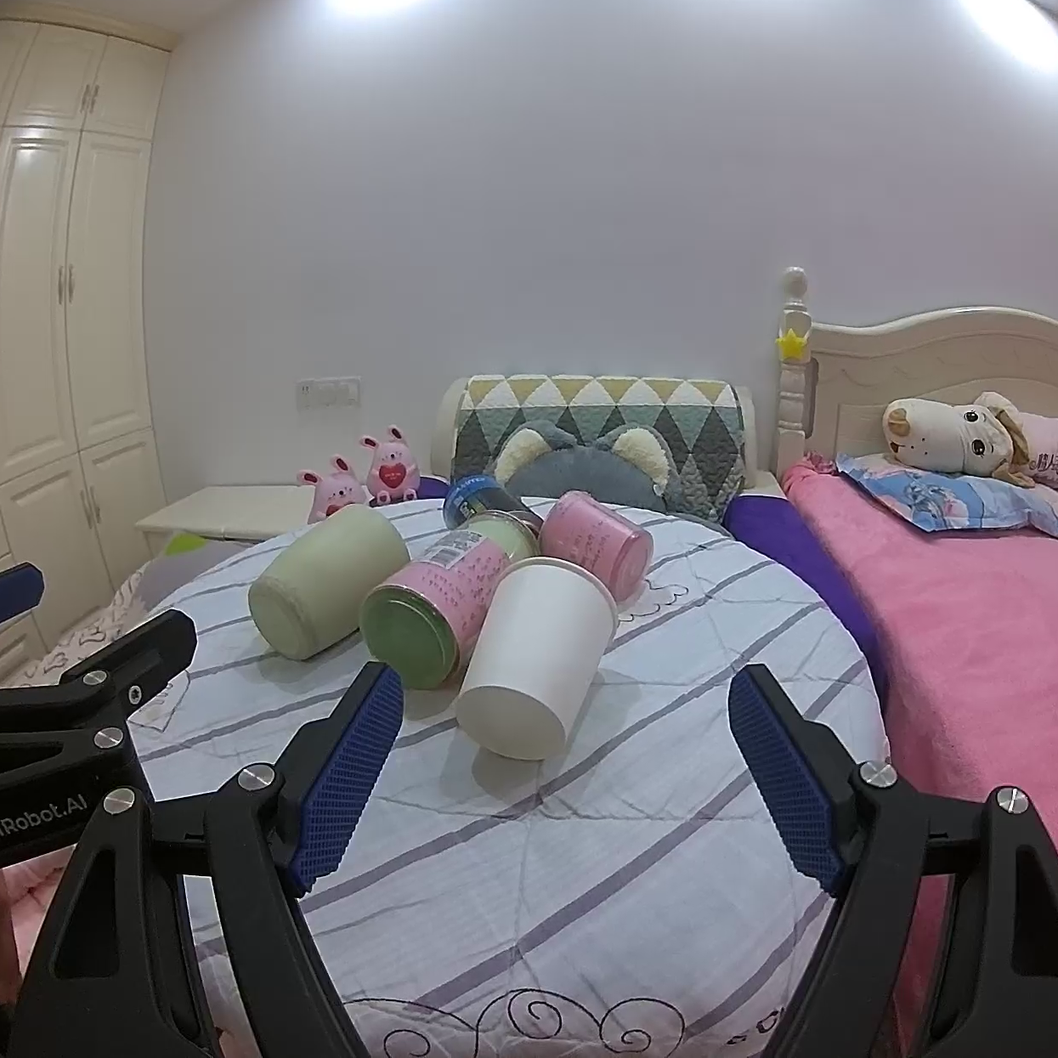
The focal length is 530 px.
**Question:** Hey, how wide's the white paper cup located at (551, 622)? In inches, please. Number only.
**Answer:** 2.2

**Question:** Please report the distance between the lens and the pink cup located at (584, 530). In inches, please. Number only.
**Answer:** 14.6

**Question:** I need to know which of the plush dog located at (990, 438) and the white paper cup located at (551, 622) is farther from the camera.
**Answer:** plush dog

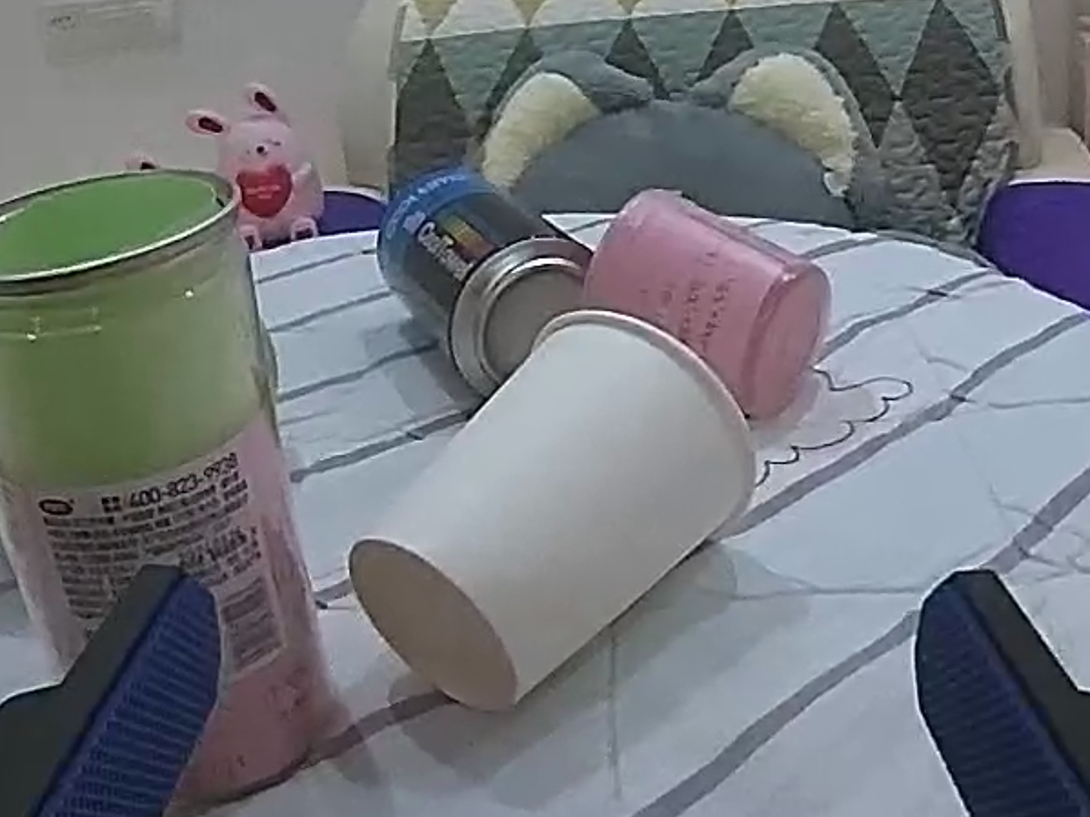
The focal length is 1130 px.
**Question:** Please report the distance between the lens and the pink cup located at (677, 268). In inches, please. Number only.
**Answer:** 14.4

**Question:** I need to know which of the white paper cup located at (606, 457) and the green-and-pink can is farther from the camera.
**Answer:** white paper cup

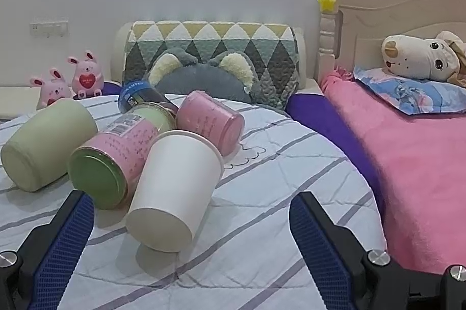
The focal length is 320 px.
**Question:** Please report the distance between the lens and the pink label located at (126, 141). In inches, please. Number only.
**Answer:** 11.4

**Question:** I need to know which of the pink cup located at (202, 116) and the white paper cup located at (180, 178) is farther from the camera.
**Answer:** pink cup

